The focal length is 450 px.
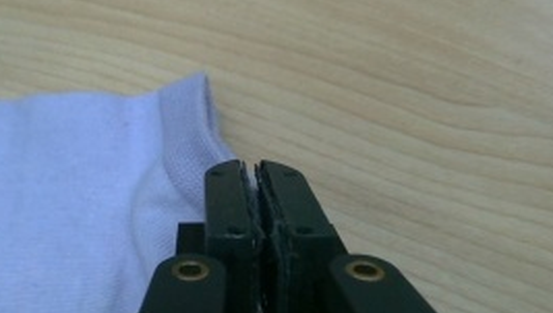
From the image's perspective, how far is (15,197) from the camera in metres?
0.12

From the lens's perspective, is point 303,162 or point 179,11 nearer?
point 303,162

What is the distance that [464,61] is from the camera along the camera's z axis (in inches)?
6.70

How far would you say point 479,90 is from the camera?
16.4 centimetres

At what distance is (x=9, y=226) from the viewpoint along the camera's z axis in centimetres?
11.3

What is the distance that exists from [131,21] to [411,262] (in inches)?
5.18

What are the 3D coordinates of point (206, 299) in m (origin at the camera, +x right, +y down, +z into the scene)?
(-0.010, 0.020, 0.062)

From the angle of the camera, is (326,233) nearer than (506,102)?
Yes

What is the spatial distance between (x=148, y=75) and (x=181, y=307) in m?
0.12

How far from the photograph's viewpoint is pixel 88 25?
0.558 ft

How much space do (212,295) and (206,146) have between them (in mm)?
64

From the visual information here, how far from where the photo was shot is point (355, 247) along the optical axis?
133 mm

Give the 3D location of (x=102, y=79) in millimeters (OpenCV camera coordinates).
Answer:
(-63, -28, 157)

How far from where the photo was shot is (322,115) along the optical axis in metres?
0.15

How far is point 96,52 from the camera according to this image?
164 millimetres

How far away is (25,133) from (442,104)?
0.14 m

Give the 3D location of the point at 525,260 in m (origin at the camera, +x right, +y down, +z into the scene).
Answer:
(0.068, 0.029, 0.135)

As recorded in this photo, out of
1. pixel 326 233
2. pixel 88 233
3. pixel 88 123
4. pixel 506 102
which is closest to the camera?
pixel 326 233

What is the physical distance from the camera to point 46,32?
0.550ft

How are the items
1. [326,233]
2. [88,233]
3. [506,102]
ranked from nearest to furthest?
[326,233] < [88,233] < [506,102]

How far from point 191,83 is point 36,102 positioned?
5.6 centimetres

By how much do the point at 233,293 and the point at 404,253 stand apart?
7.2 cm

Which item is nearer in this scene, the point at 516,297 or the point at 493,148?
the point at 516,297
